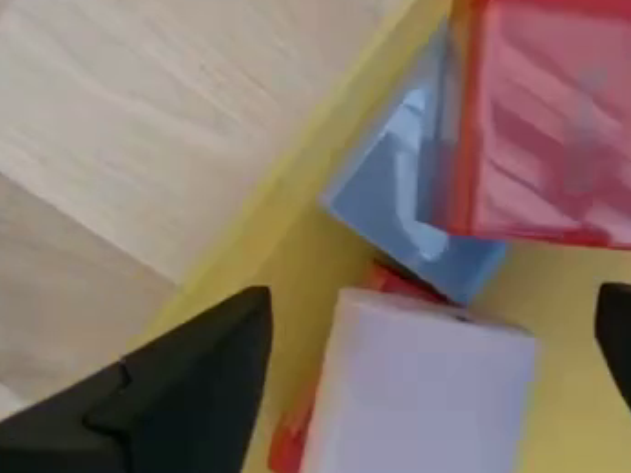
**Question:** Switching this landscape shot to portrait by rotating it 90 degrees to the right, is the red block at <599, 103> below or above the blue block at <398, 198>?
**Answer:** Below.

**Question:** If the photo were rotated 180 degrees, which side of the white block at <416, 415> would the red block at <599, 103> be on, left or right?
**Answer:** Left.

